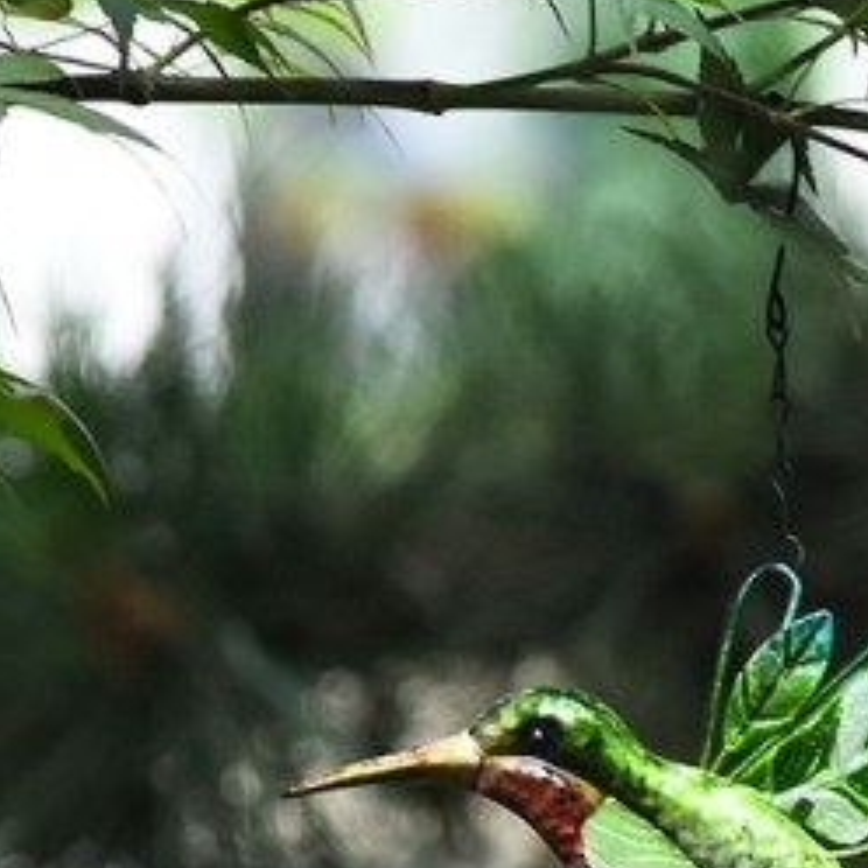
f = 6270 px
A string stretched from the metal hummingbird wing at (862, 705) to the hanging chain at (782, 379) would measure 0.08m.
The camera depth at the hanging chain at (782, 379) is 1.37m.
For the metal hummingbird wing at (862, 705) versus the spot at (320, 432), the deeper object is the spot at (320, 432).
The spot at (313, 859) appears at a camera distance of 2.10m.
The Euclidean distance from the spot at (320, 432) to the spot at (229, 337) measures 0.05m.
Relative to the camera, the spot at (313, 579) sits at a depth of 2.09m.
The camera depth at the spot at (229, 337) is 2.12m.
